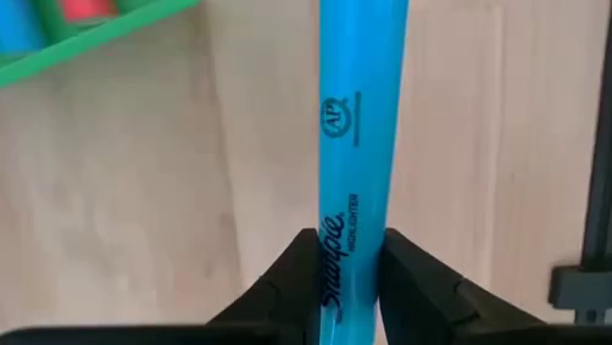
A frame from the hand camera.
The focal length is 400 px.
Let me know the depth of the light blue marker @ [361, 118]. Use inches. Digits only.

3.2

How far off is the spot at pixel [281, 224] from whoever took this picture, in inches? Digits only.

8.0

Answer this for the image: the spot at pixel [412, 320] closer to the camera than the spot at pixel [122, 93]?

yes

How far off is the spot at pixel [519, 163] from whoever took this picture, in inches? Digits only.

8.4

